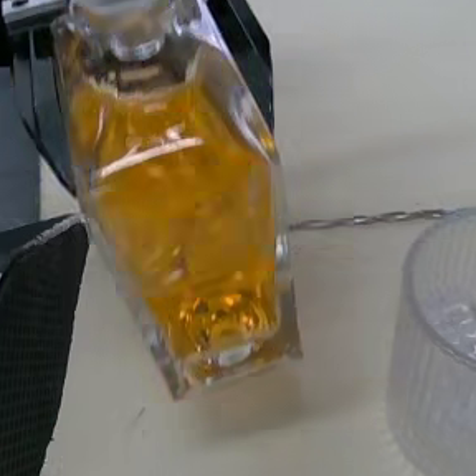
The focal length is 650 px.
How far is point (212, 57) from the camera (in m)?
0.171
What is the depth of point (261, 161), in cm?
17.1
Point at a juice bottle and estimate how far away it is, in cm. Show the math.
Position in the image: (176, 167)
Edge pixels: (77, 178), (258, 111)
Size in the image = sqrt((258 - 77)**2 + (178 - 111)**2) = 193 px
True size ~ 5.1 cm
Depth = focal length * true size / size in the image = 650 * 5.1 / 193 = 17.2 cm
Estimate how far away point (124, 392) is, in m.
0.288
